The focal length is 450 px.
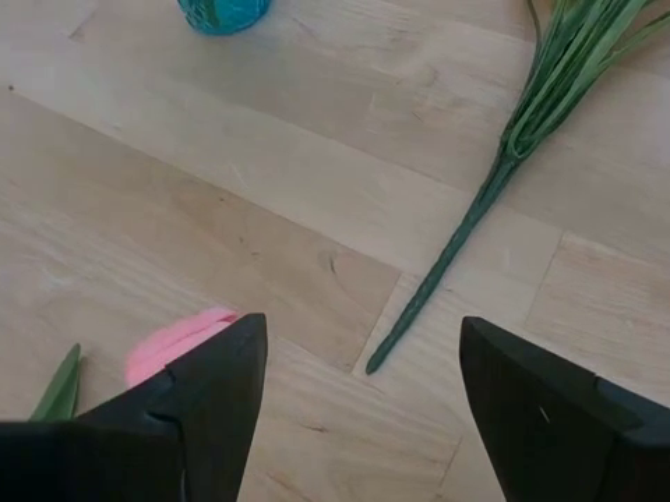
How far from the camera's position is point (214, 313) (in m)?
0.170

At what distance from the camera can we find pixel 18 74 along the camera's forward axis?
0.264 m

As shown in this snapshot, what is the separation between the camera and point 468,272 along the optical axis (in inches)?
7.38

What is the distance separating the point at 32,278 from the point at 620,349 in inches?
10.03

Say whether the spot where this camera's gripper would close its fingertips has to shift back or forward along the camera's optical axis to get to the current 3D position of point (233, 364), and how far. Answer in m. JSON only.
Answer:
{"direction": "back", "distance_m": 0.033}

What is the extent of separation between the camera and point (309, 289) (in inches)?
7.55

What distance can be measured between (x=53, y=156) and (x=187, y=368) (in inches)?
8.60

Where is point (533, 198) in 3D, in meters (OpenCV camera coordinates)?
(0.086, -0.023, 0.197)

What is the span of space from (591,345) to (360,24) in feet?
0.641

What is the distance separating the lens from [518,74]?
0.223 meters

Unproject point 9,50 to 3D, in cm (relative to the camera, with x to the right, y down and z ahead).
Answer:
(-20.2, -12.4, 27.3)

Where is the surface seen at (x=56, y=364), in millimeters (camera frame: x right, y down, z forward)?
(-121, 49, 191)

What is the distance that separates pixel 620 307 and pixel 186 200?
7.58 inches

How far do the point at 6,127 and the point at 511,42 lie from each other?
279 mm

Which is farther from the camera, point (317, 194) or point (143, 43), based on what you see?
point (143, 43)

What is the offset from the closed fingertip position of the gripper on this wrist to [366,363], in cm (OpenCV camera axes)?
(0.4, 2.5, 6.8)

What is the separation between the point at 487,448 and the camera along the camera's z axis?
0.092 meters

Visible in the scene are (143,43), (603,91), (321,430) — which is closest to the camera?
(321,430)

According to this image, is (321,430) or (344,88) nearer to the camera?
(321,430)

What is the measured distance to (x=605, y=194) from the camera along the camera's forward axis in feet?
0.638

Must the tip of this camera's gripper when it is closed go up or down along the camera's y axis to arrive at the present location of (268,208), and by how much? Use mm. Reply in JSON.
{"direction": "up", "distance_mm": 39}

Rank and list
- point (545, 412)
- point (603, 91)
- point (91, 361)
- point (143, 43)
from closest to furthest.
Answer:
point (545, 412) → point (91, 361) → point (603, 91) → point (143, 43)

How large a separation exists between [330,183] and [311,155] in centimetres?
1.8

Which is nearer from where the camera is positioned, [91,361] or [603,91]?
[91,361]

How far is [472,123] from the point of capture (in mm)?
215

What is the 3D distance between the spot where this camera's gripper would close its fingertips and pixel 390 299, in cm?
7.9

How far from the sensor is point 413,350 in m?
0.178
